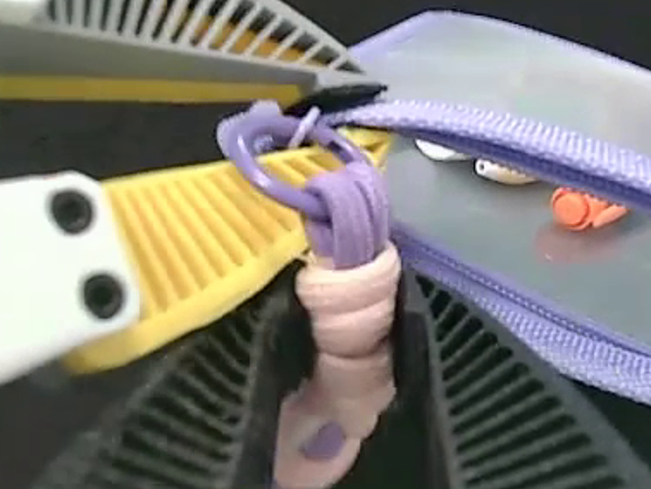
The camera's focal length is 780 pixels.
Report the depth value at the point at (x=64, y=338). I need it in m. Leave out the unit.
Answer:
0.085
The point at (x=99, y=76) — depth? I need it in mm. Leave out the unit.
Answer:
116
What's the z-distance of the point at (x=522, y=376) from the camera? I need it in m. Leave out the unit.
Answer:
0.100
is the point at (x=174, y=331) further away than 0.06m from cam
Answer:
Yes.
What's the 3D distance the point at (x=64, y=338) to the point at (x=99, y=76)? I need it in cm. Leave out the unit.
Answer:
4.7
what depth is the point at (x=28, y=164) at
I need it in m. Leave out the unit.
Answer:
0.276
